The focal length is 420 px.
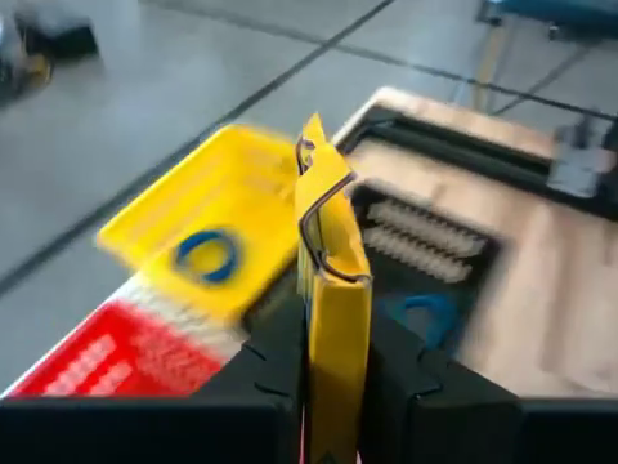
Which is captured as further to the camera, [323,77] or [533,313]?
[323,77]

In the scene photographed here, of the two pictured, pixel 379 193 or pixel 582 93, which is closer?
pixel 379 193

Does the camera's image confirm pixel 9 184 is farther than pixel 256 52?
No

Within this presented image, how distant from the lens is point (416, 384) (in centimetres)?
6.3

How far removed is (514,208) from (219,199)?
430 millimetres

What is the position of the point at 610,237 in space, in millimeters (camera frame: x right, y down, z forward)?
(389, 8, 556)

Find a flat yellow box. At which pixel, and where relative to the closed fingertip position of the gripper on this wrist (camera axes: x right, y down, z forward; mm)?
(330, 290), offset (0, -10, -39)

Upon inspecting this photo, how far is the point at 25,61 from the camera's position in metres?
2.68

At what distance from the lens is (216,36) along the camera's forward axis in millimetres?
3069

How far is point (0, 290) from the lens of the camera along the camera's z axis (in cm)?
144.5

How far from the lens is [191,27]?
3.19m

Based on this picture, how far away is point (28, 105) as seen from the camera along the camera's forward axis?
7.704 feet

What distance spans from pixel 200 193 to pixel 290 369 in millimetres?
289

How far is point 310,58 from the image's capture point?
112.16 inches

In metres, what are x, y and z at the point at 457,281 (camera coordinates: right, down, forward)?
(0.109, 0.037, 0.312)

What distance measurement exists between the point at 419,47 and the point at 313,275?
3281 mm

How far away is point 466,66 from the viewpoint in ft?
9.18

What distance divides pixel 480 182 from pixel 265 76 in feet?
7.49
